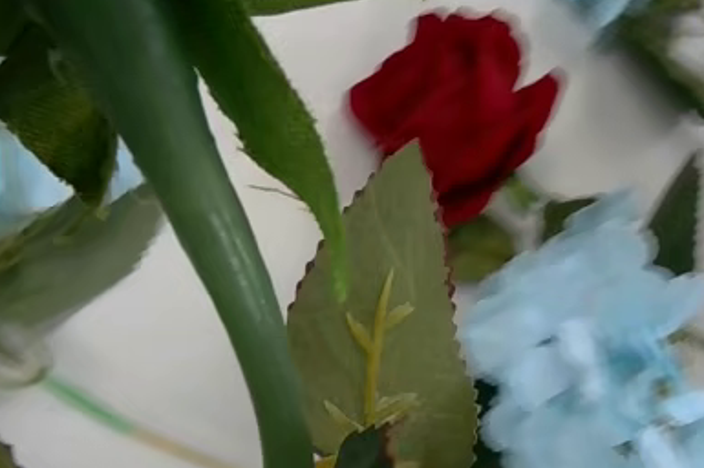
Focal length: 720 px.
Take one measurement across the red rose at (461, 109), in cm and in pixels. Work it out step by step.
Actual span ≈ 7.5 cm
Endpoints: (401, 49), (518, 166)
Span in the image = √((518 - 401)² + (166 - 49)²) = 165 px
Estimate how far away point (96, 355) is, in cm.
26.7
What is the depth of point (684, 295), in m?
0.290
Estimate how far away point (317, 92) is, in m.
0.334
